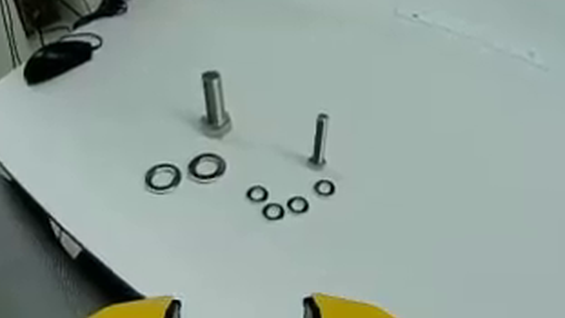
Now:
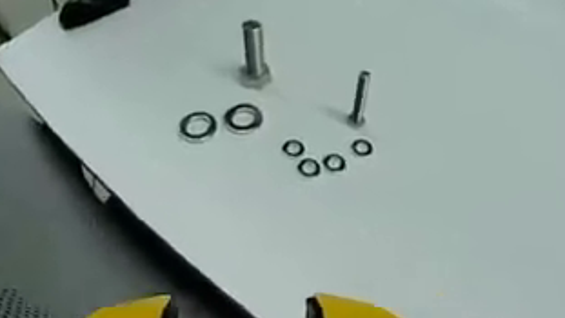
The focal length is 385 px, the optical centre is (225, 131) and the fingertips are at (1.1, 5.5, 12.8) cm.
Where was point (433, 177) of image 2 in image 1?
[397, 209]
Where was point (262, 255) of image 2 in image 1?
[233, 300]
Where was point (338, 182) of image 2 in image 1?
[303, 223]
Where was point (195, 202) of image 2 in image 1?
[163, 252]
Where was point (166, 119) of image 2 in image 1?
[132, 171]
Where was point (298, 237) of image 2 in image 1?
[267, 279]
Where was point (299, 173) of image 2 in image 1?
[263, 217]
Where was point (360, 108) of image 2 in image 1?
[320, 150]
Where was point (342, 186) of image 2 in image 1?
[307, 226]
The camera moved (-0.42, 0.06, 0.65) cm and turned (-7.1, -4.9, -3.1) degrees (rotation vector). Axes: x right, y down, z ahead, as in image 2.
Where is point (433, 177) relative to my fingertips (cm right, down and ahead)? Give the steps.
Match in image 1: (397, 209)
Lens distortion: too large to triangulate
Estimated depth ~ 29.7 cm
Right of the camera ~ 18.0 cm
Down from the camera ~ 4.0 cm
From the fingertips = (right, down, depth) - fingertips = (18.0, 4.0, 29.7) - (1.1, 5.5, 12.8) = (16.9, -1.5, 16.9) cm
Would the fingertips close on that exact spot? no
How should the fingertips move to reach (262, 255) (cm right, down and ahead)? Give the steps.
Match in image 1: (233, 300)
Lens distortion: too large to triangulate
Estimated depth ~ 27.3 cm
Right of the camera ~ 2.7 cm
Down from the camera ~ 9.2 cm
From the fingertips = (right, down, depth) - fingertips = (2.7, 9.2, 27.3) - (1.1, 5.5, 12.8) = (1.6, 3.7, 14.5) cm
Would the fingertips close on that exact spot? no
